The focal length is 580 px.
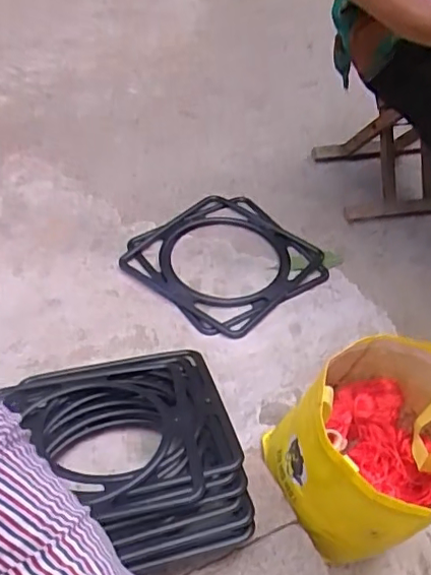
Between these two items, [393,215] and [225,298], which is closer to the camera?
[225,298]

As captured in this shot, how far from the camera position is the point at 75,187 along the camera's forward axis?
1.45 meters

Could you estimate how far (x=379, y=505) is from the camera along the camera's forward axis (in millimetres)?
658

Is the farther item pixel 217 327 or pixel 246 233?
pixel 246 233

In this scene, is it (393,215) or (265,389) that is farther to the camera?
(393,215)

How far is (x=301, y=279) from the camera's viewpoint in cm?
119.6

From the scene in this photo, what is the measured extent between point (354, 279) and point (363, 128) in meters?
0.38

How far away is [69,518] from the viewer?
284 mm

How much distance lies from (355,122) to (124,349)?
29.86 inches

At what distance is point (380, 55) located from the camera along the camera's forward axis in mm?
1016

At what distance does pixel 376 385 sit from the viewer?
32.91 inches

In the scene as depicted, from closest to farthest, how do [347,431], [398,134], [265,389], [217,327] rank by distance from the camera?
[347,431]
[265,389]
[217,327]
[398,134]

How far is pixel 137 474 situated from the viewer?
79.0 cm

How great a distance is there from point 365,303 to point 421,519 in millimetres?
533

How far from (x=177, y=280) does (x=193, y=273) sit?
3.7 centimetres

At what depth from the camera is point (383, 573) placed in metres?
0.83

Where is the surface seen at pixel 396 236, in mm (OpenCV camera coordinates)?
(405, -113, 1305)

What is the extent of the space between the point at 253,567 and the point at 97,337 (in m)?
0.52

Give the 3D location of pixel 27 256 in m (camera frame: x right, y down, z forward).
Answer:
(-0.397, -0.064, 1.246)

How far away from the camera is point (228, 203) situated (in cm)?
137.8

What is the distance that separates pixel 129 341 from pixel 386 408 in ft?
1.58

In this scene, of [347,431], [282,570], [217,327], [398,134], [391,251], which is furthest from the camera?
[398,134]

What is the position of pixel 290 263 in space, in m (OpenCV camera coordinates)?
(0.159, -0.049, 1.240)
